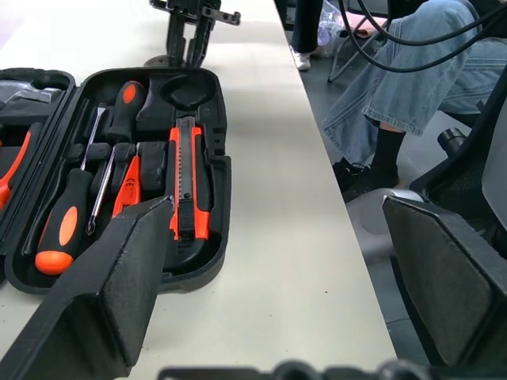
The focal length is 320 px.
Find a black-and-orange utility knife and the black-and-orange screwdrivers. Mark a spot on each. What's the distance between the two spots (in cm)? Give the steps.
Black-and-orange utility knife: at (187, 185), depth ≈ 24.4 cm
Black-and-orange screwdrivers: at (68, 229), depth ≈ 21.1 cm
Offset across the image ≈ 8.0 cm
Depth offset = 24.4 − 21.1 = 3.3 cm
Total distance = √(offset across the image² + depth offset²) = √(8.0² + 3.3²) = 8.7 cm
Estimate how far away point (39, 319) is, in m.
0.06
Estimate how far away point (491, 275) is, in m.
0.06
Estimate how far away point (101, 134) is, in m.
0.28
